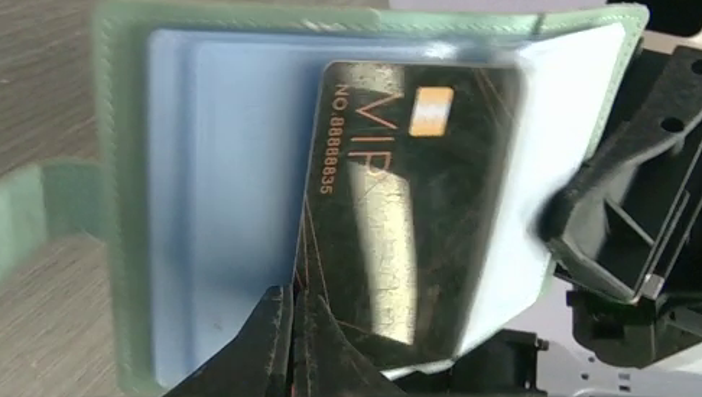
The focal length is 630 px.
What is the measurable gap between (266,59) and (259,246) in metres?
0.042

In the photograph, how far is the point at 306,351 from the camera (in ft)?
0.322

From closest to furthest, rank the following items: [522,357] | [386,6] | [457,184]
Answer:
[457,184]
[522,357]
[386,6]

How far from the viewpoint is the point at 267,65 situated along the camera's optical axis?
12.3cm

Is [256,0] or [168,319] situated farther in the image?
[256,0]

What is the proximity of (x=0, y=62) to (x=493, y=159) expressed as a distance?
0.622ft

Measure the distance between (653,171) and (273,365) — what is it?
0.203m

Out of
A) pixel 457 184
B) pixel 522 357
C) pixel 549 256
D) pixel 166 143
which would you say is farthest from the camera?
pixel 522 357

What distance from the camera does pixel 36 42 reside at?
24.5 cm

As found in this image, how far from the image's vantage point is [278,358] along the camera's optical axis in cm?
9.5

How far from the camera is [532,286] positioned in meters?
0.202

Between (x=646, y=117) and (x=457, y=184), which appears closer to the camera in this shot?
(x=457, y=184)

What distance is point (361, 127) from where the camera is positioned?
0.134 meters

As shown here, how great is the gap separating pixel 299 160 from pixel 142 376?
67mm

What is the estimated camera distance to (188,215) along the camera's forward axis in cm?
13.3

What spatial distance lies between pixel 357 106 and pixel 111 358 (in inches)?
8.17

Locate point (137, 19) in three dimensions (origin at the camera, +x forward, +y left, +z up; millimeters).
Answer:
(115, 40, 33)

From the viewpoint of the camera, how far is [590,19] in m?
0.163

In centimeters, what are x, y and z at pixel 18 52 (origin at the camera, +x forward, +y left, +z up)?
(23.7, 13.1, 5.8)

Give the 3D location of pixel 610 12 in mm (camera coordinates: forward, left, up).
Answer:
(170, -67, 49)

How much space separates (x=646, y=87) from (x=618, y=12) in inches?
3.47

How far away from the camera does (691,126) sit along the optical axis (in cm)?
23.2

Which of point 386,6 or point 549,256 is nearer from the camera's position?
point 549,256
